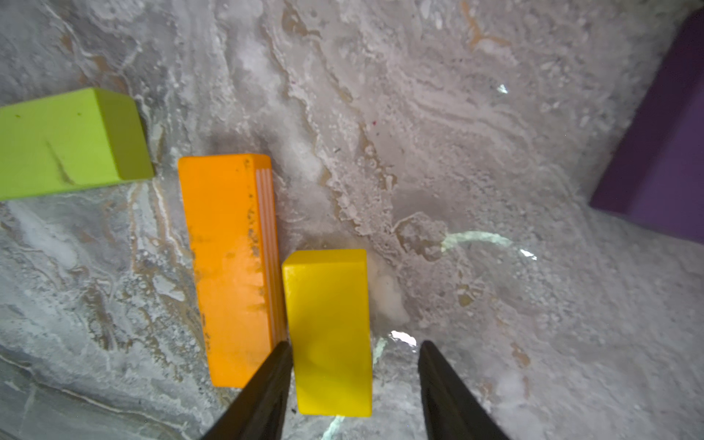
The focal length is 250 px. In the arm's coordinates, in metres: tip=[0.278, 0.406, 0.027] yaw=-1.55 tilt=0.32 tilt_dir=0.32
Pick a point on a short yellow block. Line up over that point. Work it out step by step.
Short yellow block: at (327, 323)
Where the gripper would land: (353, 356)
Error right in the picture: about -0.010 m
Error up in the picture: about 0.014 m
Picture right, in the arm's axes = (cos(yaw), sin(yaw)) = (cos(-1.55), sin(-1.55)) = (0.021, -1.000)
Picture up, in the arm's axes = (-sin(yaw), cos(yaw)) = (1.000, 0.021)
Move = error right * picture right + error up * picture up = -0.010 * (0.021, -1.000) + 0.014 * (1.000, 0.021) = (0.014, 0.010) m
Target = tip + move = (0.278, 0.406) + (0.014, 0.010) = (0.292, 0.416) m
Length of the move = sqrt(0.014^2 + 0.010^2) = 0.017 m
Lined up to begin with (within 0.02 m)? 0.017 < 0.02, so yes
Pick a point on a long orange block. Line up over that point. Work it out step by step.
Long orange block: at (227, 266)
Where the gripper would land: (353, 356)
Error right in the picture: about -0.046 m
Error up in the picture: about 0.034 m
Picture right, in the arm's axes = (cos(yaw), sin(yaw)) = (cos(-1.55), sin(-1.55)) = (0.021, -1.000)
Picture up, in the arm's axes = (-sin(yaw), cos(yaw)) = (1.000, 0.021)
Move = error right * picture right + error up * picture up = -0.046 * (0.021, -1.000) + 0.034 * (1.000, 0.021) = (0.033, 0.047) m
Target = tip + move = (0.278, 0.406) + (0.033, 0.047) = (0.311, 0.453) m
Length of the move = sqrt(0.033^2 + 0.047^2) = 0.057 m
Lined up to begin with (within 0.02 m)? 0.057 >= 0.02, so no
